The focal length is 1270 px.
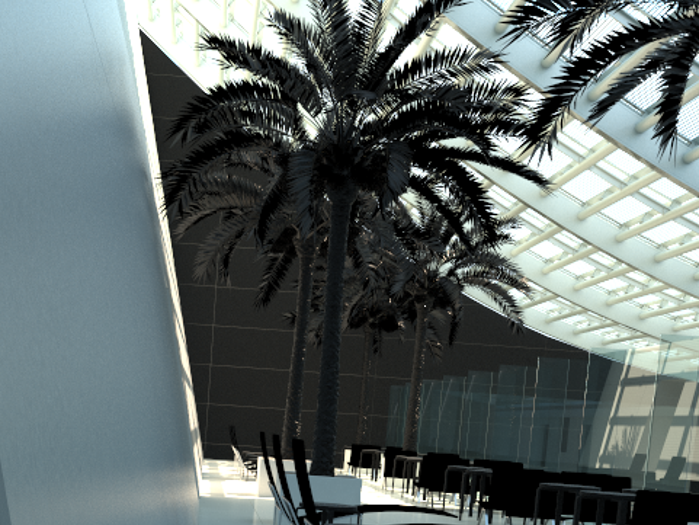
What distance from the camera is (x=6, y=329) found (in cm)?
198

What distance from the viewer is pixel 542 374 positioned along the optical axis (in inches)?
853

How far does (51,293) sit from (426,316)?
2714cm

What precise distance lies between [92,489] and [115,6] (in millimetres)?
11208

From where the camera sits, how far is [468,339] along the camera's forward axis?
41475mm

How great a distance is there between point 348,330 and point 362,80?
2526cm

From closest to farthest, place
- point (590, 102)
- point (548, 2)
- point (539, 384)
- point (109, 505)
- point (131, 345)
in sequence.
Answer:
point (109, 505)
point (131, 345)
point (548, 2)
point (539, 384)
point (590, 102)

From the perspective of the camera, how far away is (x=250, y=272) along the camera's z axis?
134 ft

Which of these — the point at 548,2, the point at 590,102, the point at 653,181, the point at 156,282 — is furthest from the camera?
the point at 653,181

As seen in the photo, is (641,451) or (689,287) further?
(689,287)

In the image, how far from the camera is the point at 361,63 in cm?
1606

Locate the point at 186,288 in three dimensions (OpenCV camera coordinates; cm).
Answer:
(-511, 76, 4067)

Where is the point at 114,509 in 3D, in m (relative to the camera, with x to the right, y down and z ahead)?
(-0.64, 0.66, 3.39)

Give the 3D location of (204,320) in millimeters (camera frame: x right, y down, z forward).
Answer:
(-4564, 1753, 40645)

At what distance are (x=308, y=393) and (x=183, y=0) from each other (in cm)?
1247

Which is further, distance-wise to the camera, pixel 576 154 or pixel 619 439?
pixel 576 154

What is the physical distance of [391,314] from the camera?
123 feet

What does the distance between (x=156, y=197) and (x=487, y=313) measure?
21.0 metres

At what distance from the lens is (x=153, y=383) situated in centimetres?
771

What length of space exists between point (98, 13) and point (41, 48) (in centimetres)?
485

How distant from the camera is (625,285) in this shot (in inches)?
1347

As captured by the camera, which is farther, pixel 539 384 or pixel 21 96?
pixel 539 384

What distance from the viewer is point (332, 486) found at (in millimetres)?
15449
